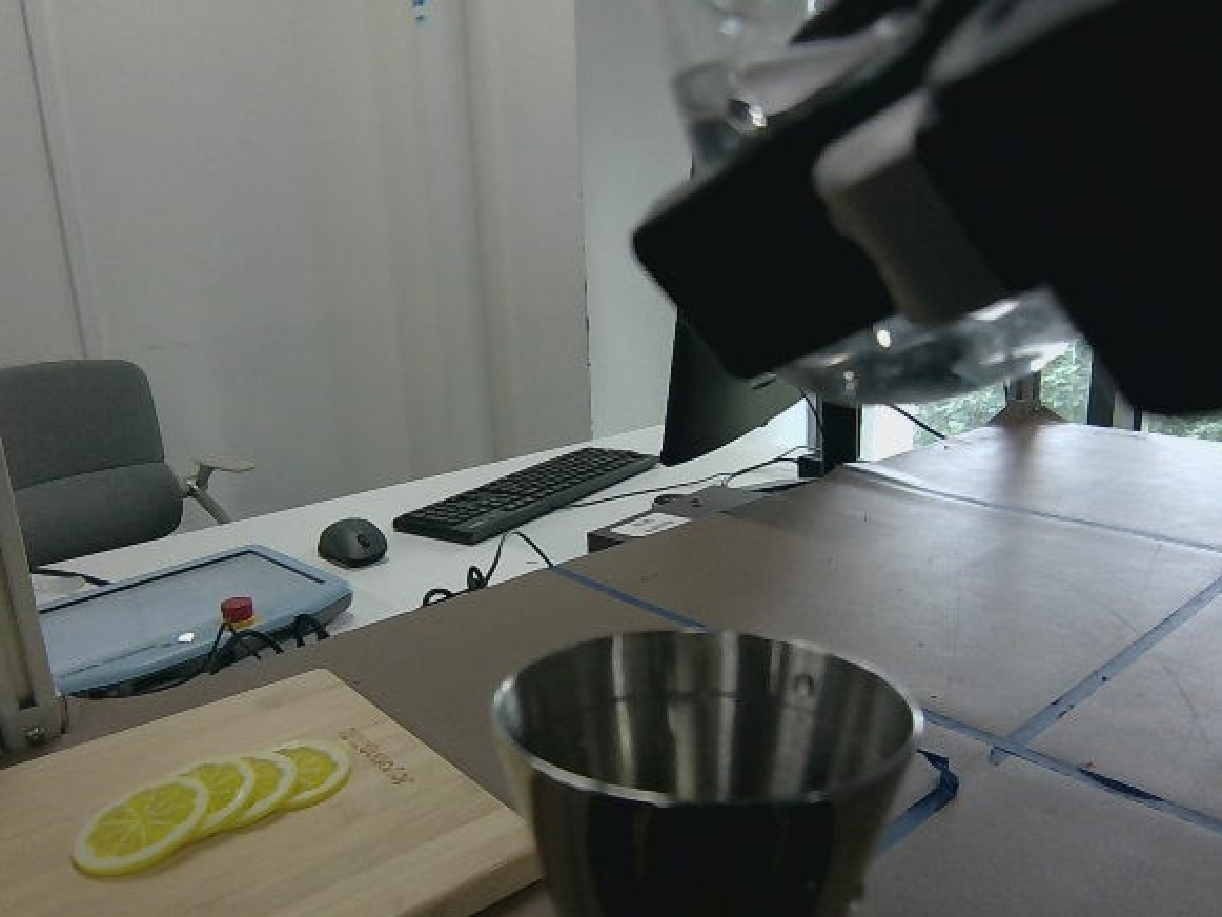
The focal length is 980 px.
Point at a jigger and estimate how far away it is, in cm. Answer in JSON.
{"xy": [703, 779], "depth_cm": 17.8}
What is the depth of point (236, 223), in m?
2.470
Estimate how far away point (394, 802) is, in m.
0.457
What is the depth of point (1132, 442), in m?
1.157
